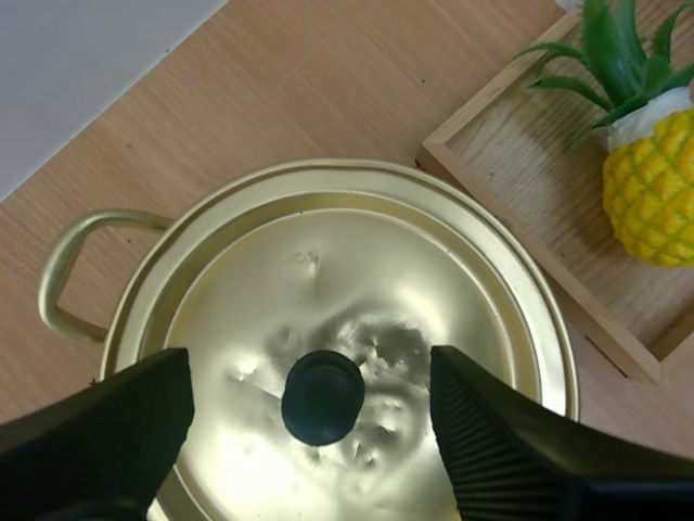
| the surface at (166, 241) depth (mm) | 159 |
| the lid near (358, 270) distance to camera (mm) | 158 |
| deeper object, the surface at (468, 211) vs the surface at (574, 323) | surface at (574, 323) |
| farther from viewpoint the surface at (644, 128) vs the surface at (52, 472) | surface at (644, 128) |
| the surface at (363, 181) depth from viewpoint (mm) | 159 |
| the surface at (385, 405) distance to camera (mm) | 148 |
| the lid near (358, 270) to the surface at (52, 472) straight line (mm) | 110 |
